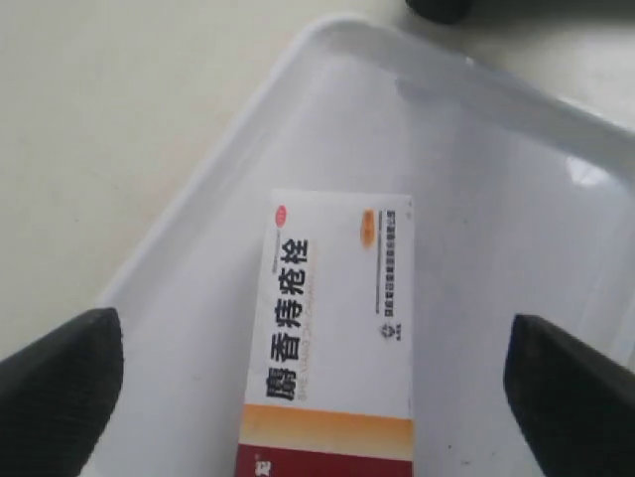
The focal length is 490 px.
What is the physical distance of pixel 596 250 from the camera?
21.6cm

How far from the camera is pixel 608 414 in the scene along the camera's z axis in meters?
0.084

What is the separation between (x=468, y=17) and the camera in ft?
0.890

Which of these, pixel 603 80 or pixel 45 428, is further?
pixel 603 80

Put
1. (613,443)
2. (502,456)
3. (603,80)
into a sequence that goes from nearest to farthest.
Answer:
(613,443)
(502,456)
(603,80)

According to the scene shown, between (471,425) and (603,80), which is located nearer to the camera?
(471,425)

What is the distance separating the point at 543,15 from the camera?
0.269 m

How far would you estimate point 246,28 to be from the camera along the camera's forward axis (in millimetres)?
276

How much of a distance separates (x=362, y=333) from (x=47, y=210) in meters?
0.167

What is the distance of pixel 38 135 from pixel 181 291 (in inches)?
4.67

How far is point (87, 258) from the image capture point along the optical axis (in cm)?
22.8

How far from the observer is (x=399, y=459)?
0.156 meters

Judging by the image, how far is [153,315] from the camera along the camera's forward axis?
21.5 cm

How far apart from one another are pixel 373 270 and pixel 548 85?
0.485 ft

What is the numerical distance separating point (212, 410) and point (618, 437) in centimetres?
15.5

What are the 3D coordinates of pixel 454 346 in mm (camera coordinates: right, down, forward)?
(58, 54, 203)

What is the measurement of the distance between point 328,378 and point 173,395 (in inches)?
2.96

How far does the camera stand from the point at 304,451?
15.8 cm

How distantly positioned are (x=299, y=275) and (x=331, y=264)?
0.013 metres

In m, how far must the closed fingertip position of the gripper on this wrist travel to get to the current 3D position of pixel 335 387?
0.052

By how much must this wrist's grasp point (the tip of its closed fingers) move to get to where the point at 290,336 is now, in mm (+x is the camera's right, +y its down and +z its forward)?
(-11, 10, 52)

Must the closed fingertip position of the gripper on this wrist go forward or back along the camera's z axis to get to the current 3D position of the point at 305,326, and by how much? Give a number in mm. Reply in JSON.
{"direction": "forward", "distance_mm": 53}

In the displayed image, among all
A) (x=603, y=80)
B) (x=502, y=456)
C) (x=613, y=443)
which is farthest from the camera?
(x=603, y=80)

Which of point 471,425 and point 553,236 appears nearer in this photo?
point 471,425

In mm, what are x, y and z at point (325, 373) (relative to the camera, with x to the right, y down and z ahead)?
(3, 53, 167)

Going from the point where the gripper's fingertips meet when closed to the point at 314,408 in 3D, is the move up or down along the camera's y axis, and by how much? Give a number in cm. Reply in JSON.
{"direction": "down", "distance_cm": 3.2}

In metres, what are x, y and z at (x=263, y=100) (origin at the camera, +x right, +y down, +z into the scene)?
(-0.027, -0.059, 0.250)
